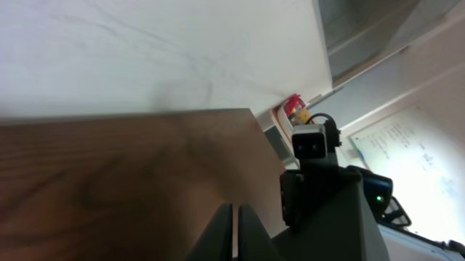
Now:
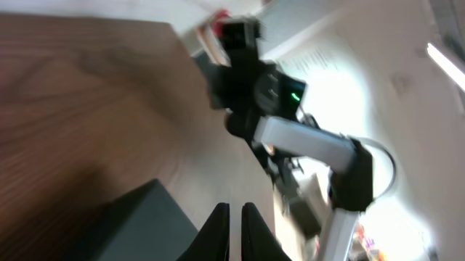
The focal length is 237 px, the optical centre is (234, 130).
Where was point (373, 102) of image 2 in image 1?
out of view
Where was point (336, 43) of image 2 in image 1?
[417, 120]
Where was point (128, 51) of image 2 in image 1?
[217, 134]
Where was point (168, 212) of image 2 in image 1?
out of view
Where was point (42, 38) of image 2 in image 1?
[165, 128]
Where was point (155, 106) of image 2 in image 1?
[235, 181]
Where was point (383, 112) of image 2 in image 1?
out of view
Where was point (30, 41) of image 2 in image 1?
[159, 131]
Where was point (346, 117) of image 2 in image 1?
[443, 205]
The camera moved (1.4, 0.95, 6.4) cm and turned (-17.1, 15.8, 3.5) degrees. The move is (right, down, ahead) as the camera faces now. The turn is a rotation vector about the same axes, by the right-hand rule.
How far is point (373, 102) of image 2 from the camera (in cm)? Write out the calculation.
Match in image 1: out of view, so can't triangulate
Depth: about 344.3 cm
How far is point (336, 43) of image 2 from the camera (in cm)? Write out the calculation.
Match in image 1: (417, 120)
Lens distortion: small
Corrected for the turn = (417, 120) rotated by (17.1, -15.8, -3.5) degrees = (333, 44)
Disparity in x = 333 - 336 = -3 px, too small to triangulate
Depth: about 334.0 cm
